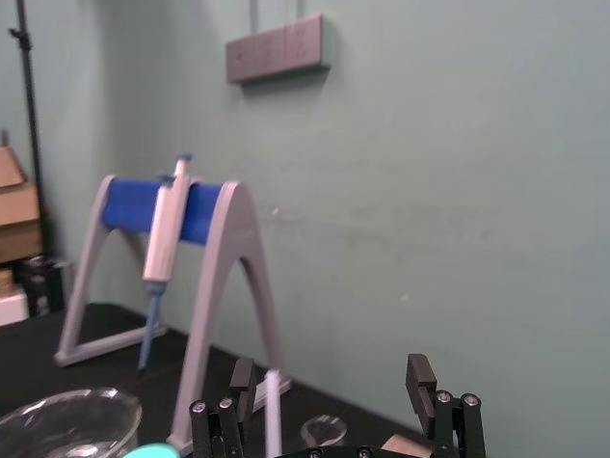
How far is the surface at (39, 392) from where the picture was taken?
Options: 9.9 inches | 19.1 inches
19.1 inches
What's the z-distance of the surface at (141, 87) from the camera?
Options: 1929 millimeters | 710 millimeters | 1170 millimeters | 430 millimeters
1170 millimeters
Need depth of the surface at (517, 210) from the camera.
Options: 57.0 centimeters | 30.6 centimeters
57.0 centimeters
